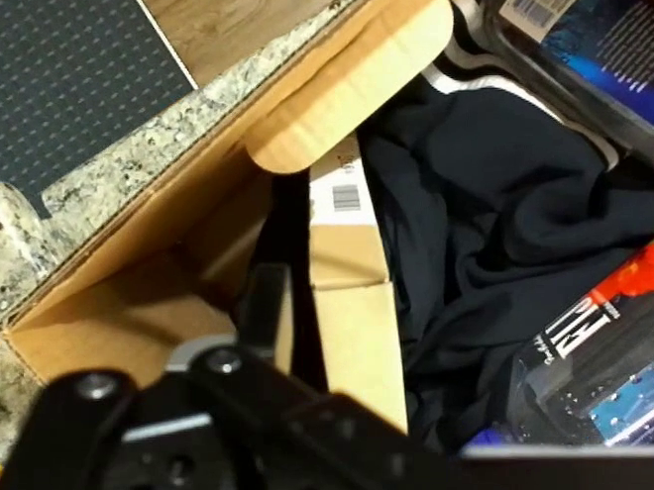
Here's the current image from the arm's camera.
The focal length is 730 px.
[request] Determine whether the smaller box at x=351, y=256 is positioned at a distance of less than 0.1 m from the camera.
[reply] no
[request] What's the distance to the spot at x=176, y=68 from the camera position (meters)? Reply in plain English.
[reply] The spot at x=176, y=68 sits about 1.336 m away.
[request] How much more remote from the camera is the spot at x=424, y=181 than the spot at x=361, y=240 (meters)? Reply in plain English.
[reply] The spot at x=424, y=181 is farther by 0.141 m.
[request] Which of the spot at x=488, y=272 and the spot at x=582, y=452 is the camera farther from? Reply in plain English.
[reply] The spot at x=488, y=272 is further.
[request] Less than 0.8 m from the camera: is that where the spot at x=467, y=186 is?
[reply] yes
